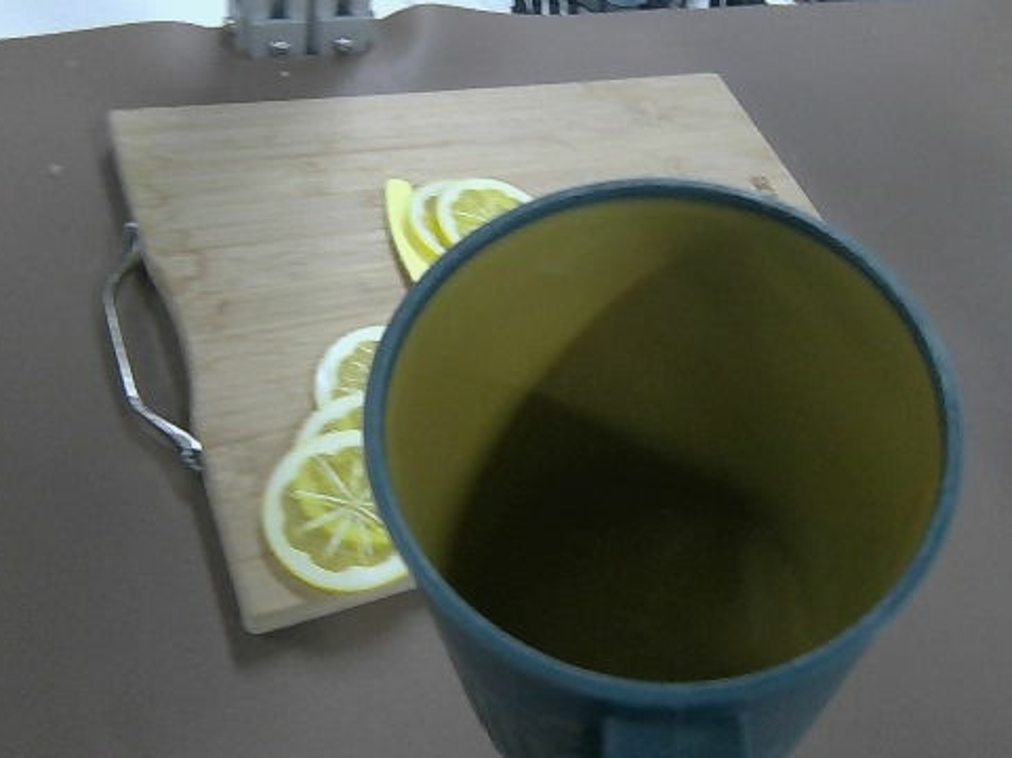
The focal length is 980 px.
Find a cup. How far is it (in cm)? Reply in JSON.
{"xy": [665, 441], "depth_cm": 17.5}
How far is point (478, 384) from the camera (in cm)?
15.1
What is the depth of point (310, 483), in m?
0.336
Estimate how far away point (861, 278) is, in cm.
13.0
